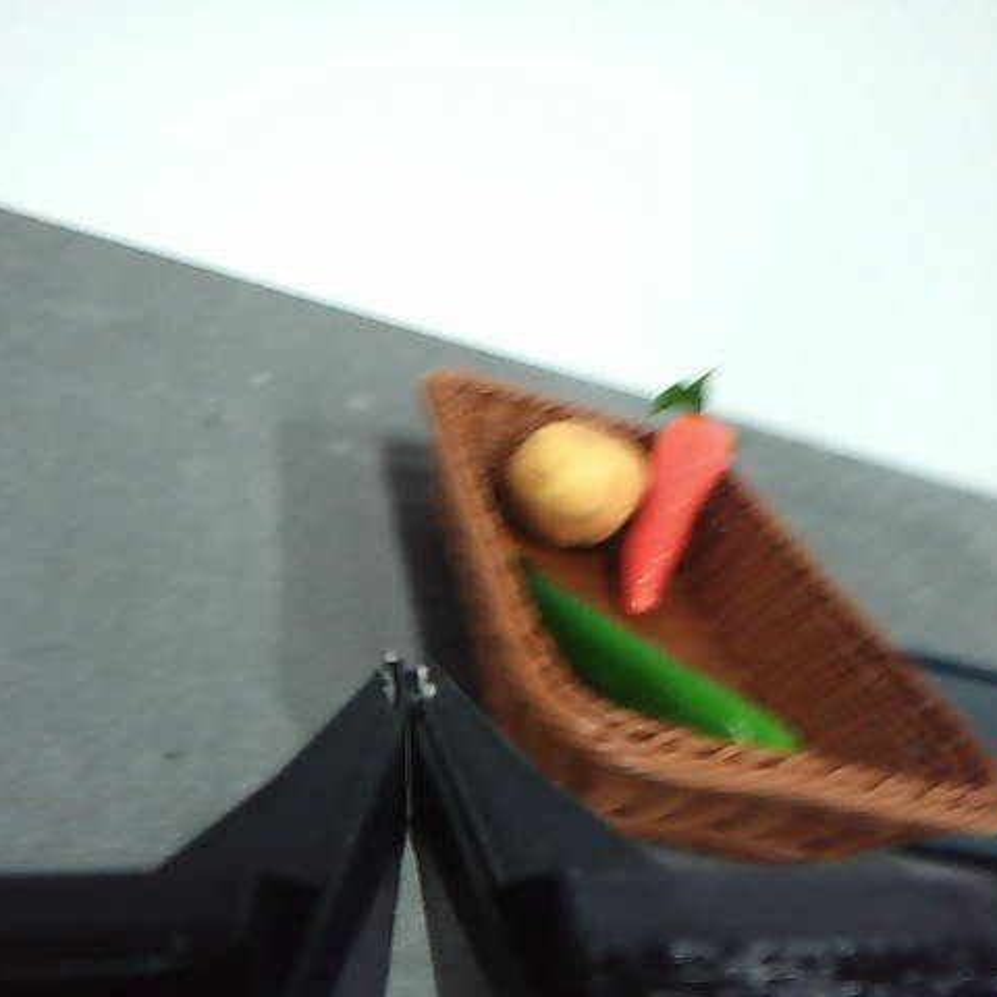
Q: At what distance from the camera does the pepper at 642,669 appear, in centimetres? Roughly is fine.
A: 37
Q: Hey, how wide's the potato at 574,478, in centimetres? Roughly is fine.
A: 7
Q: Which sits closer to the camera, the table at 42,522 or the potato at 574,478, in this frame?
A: table
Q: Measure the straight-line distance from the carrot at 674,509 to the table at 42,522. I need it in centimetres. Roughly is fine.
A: 30
